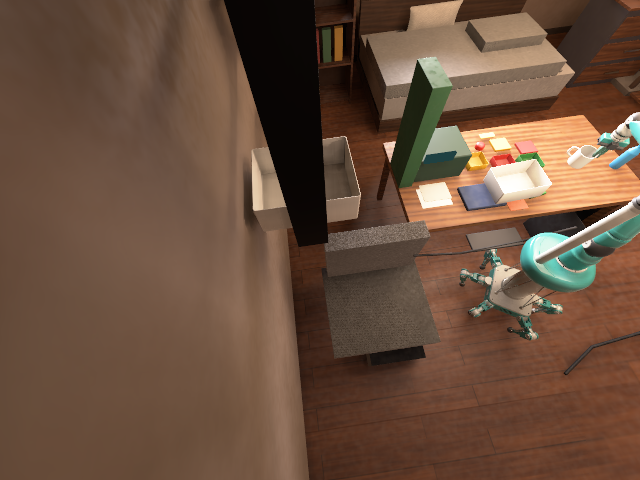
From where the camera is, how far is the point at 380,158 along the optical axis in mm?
3046

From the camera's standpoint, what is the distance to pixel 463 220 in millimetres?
1819

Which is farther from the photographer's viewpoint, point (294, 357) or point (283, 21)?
point (294, 357)

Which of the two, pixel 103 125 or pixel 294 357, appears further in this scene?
pixel 294 357

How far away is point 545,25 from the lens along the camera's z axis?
150.89 inches

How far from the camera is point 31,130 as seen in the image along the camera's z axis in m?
0.284

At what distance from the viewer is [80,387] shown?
11.69 inches

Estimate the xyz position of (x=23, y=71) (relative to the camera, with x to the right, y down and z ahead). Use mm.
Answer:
(-322, -183, 285)

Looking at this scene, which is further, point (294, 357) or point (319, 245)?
point (319, 245)

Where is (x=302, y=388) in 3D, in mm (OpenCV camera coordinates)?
(-137, 1159, 2049)

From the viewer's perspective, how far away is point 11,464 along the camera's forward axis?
226mm

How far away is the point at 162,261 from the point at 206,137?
1.565 feet

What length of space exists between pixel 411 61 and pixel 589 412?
11.153ft

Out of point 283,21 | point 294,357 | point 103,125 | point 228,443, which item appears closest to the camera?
point 103,125

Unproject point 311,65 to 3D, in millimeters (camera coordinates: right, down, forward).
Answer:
(-16, -335, 504)

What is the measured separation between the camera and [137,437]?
0.368 m

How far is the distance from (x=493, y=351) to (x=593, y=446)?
0.778 meters

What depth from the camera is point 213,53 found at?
1.005 m

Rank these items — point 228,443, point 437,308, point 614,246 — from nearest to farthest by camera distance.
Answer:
1. point 228,443
2. point 614,246
3. point 437,308

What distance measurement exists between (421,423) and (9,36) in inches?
98.00

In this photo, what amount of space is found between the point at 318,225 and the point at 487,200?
1441 millimetres

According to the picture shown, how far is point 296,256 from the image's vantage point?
2.552 m

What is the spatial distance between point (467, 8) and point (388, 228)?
3533 millimetres
